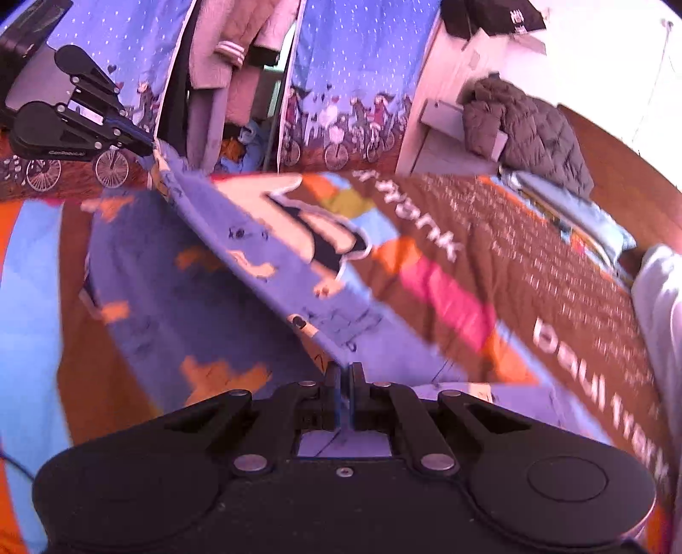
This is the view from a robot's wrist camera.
Input: Depth estimate for the spot at pixel (213, 324), please. A rough figure will do.
Output: approx. 246 mm
Input: What's the depth to the blue curtain at (350, 51)? A rough figure will do.
Output: approx. 796 mm
Input: Guess how far the spot at pixel (432, 96) is from the lens. A rough figure will do.
Output: approx. 1271 mm
